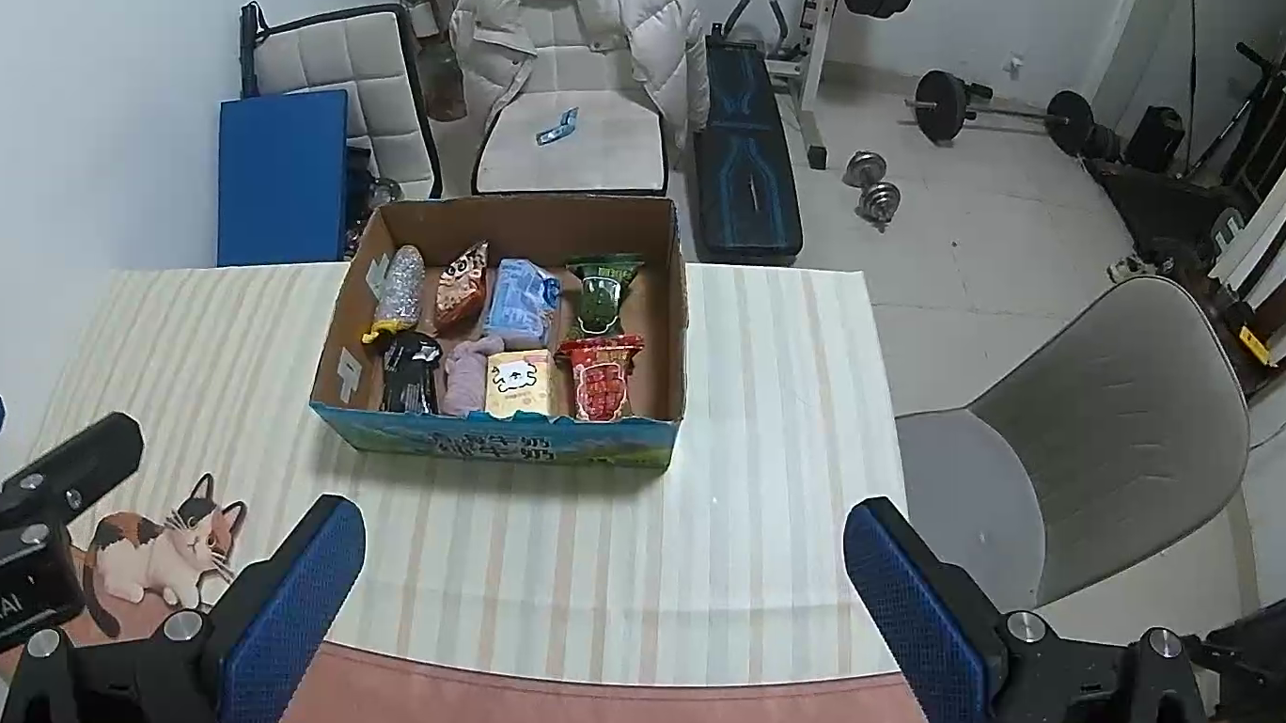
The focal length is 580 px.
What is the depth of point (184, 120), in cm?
84.1
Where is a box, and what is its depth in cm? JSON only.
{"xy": [546, 228], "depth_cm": 61.6}
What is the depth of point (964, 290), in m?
1.500
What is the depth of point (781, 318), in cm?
63.2
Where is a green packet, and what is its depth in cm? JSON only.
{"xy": [603, 275], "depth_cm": 58.8}
